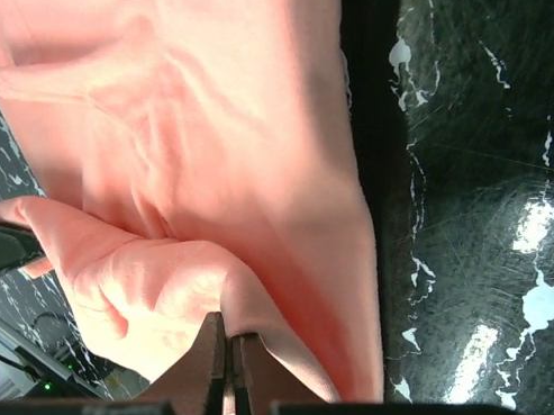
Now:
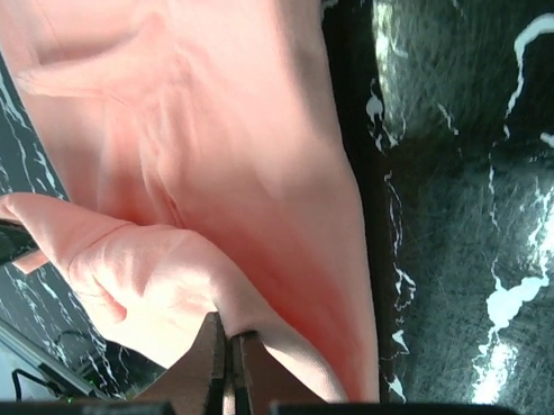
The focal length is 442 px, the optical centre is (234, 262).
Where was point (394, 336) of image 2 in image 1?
[405, 334]
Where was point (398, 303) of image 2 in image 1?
[412, 296]
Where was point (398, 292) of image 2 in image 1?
[413, 285]
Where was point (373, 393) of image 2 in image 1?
[376, 394]
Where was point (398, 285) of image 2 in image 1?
[414, 276]
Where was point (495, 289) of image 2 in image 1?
[535, 284]
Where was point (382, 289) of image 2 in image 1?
[394, 281]
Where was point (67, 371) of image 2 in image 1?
[45, 355]
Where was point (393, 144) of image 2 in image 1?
[422, 103]
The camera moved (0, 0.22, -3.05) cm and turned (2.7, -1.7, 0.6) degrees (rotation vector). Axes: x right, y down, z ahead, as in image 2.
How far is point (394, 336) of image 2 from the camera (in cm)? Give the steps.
Same point in image 1: (405, 334)
Lens distortion: small
With the camera's turn undone = (405, 334) rotated by (-2.7, 1.7, -0.6) degrees = (423, 355)
Shift in x = 423 − 394 = 29 px
Pixels from centre = 423 − 234 = 189 px
Depth = (focal length × move right − pixels from centre × move ahead) ÷ shift = (442 × 0 − 189 × (-3.05)) ÷ 29 = (0 − (-576.45)) ÷ 29 = 576.45 ÷ 29 = 19.9 cm
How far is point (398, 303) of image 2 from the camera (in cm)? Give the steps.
Same point in image 1: (412, 296)
Lens distortion: small
With the camera's turn undone = (412, 296) rotated by (-2.7, 1.7, -0.6) degrees = (429, 316)
Shift in x = 429 − 398 = 31 px
Pixels from centre = 429 − 234 = 195 px
Depth = (focal length × move right − pixels from centre × move ahead) ÷ shift = (442 × 0 − 195 × (-3.05)) ÷ 31 = (0 − (-594.75)) ÷ 31 = 594.75 ÷ 31 = 19.2 cm
